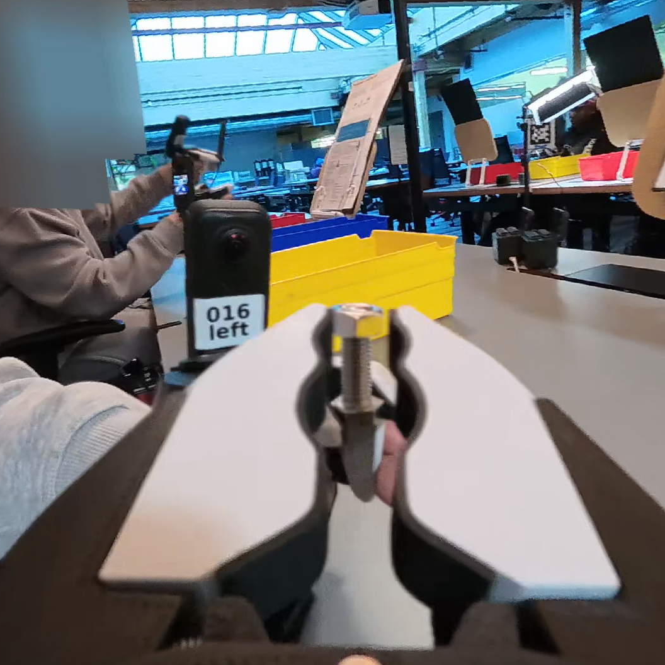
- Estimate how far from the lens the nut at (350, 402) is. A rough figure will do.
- The nut at (350, 402) sits about 163mm away.
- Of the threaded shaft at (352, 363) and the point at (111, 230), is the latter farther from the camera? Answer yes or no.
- yes
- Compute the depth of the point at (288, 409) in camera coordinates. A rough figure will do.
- It's roughly 92mm from the lens.
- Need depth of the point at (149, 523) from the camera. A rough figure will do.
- Roughly 72mm.
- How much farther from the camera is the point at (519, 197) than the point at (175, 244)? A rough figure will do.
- I'd say 1606mm.
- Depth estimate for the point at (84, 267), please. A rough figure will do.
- Looks like 902mm.
